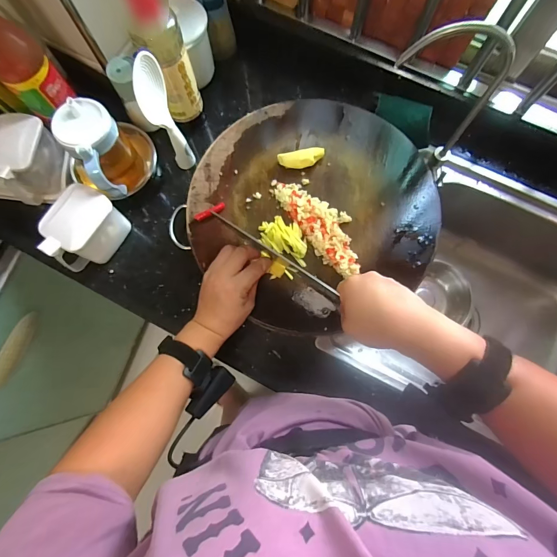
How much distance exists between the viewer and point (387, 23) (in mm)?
540

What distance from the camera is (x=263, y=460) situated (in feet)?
0.770

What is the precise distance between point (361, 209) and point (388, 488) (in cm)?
38.7

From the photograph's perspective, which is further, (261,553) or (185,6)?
(185,6)

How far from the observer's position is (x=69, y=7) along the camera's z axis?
0.455 meters

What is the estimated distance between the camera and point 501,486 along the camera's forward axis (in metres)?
0.216

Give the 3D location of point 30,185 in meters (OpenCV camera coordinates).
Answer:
(-0.396, -0.149, 0.540)

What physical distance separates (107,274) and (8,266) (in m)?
0.232

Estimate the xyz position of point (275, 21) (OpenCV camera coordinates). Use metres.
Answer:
(-0.004, -0.427, 0.561)

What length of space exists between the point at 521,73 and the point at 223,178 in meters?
0.514

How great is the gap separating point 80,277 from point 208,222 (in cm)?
22.7

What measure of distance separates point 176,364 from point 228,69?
539 millimetres

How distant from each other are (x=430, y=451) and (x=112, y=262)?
0.504 meters

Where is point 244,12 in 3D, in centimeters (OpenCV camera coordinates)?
(-5.8, -45.1, 57.4)

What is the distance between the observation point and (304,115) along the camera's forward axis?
0.546 m

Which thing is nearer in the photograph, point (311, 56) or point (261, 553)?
point (261, 553)

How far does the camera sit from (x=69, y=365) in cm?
96.2

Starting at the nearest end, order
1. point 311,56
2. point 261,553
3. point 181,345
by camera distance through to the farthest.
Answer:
1. point 261,553
2. point 181,345
3. point 311,56

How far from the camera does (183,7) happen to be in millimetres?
516

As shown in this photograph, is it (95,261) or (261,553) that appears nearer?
(261,553)

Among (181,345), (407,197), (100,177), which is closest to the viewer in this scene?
(181,345)

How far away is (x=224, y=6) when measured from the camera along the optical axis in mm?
557

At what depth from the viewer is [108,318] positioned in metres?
1.060
